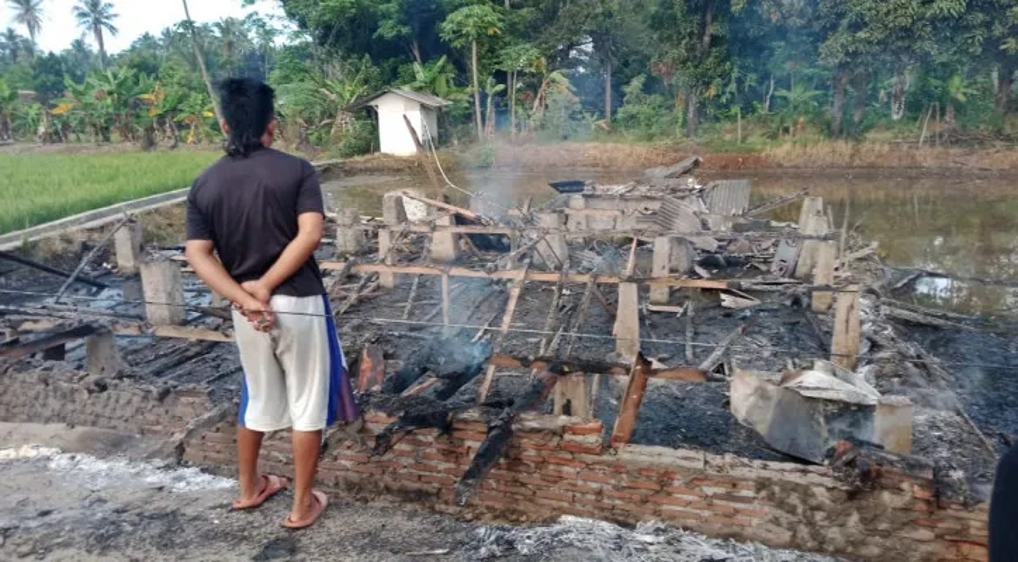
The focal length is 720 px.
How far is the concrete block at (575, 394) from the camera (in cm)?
414.5
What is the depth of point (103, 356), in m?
5.76
